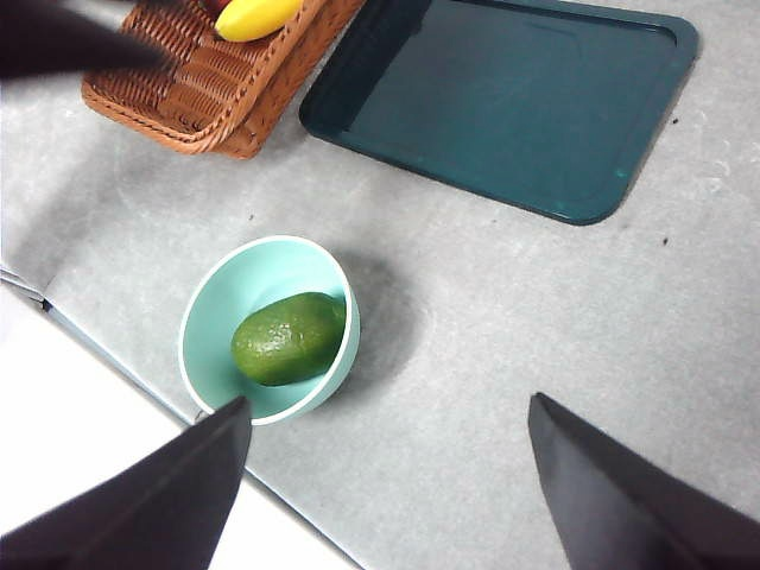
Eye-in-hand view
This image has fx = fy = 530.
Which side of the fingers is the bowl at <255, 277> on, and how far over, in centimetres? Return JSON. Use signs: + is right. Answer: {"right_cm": -9.4}
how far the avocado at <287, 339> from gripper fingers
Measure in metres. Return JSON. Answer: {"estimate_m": 0.209}
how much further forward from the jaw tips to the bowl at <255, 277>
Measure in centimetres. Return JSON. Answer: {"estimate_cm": 24.6}
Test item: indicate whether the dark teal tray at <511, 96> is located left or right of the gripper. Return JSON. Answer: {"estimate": "right"}
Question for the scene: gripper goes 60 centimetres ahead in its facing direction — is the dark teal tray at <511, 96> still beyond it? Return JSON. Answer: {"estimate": false}
